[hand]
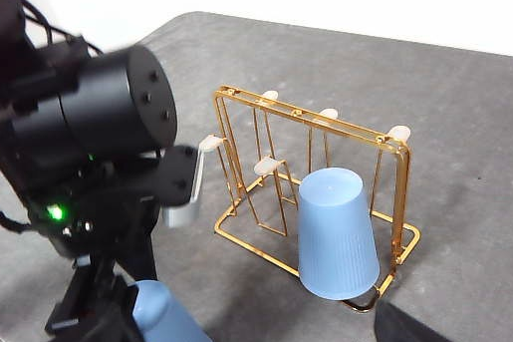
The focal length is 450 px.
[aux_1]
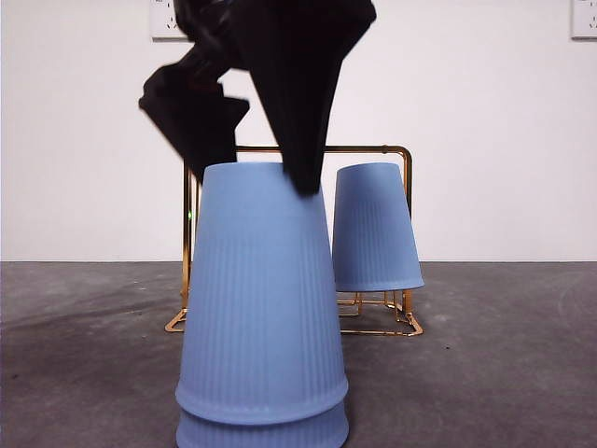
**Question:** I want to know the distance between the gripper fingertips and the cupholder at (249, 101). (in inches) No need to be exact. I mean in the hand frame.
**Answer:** 15

